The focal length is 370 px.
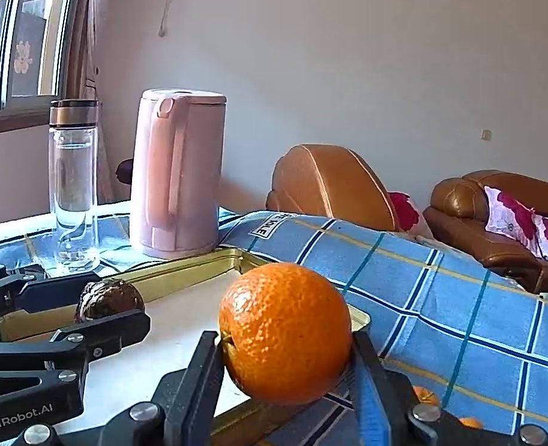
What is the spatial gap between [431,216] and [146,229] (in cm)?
230.2

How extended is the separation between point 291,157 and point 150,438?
1757 millimetres

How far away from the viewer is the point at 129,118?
8.022 feet

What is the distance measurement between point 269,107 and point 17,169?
1659 millimetres

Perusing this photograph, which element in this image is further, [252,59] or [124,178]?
[252,59]

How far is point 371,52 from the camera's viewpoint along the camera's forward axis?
2.34m

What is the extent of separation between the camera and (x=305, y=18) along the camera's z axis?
2.26 m

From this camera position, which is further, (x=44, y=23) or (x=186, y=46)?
(x=186, y=46)

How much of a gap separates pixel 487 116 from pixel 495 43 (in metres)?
0.62

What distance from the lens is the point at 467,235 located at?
2039 mm

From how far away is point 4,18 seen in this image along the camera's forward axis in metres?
1.21

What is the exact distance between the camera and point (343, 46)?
7.650 ft

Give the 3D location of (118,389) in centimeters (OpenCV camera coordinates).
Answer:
(-12.0, 12.5, 24.4)

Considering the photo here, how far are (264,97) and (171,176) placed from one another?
2179 millimetres

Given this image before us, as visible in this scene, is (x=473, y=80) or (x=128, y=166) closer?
(x=128, y=166)

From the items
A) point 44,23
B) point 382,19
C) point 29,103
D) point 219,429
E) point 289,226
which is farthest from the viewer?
point 382,19

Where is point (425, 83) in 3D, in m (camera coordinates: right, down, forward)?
(1.099, -1.034, 2.412)

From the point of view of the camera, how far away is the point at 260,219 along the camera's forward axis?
56.4 centimetres

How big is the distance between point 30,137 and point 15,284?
174.0 cm

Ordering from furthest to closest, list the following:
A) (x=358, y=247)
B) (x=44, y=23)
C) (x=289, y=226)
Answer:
(x=44, y=23) > (x=289, y=226) > (x=358, y=247)

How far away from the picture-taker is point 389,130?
8.281 ft

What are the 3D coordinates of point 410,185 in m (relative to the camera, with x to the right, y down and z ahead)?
(1.023, -0.291, 2.641)

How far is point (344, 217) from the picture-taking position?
127.2cm
